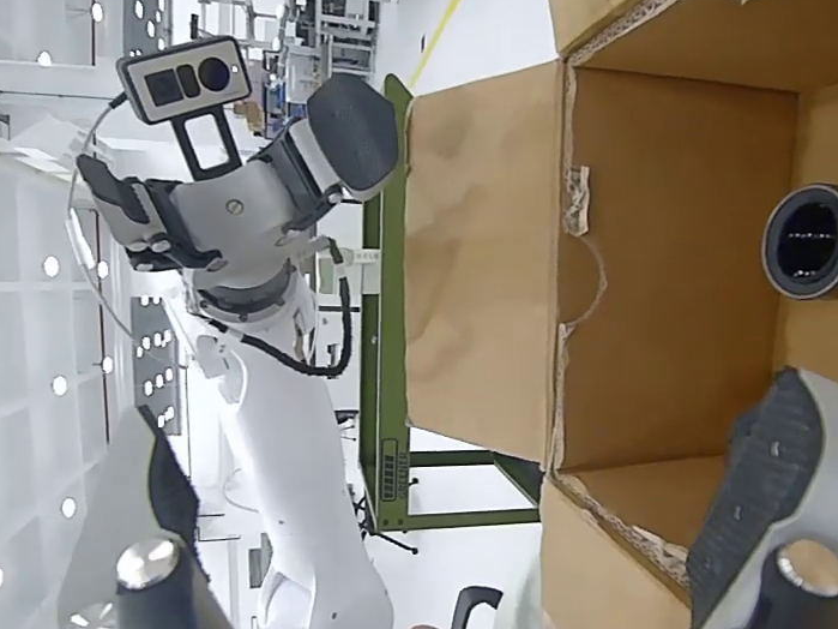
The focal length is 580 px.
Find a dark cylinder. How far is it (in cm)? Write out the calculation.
Position in the image: (811, 246)
Opposite edges: (806, 299), (819, 183)
Apparent span = sqrt((819 - 806)**2 + (299 - 183)**2) = 117 px
Physical span ~ 5.0 cm
Distance from the camera = focal length * physical span / apparent span = 580 * 5.0 / 117 = 24.8 cm
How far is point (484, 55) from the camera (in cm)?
264.6
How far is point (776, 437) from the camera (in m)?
0.088
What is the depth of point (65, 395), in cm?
613.5
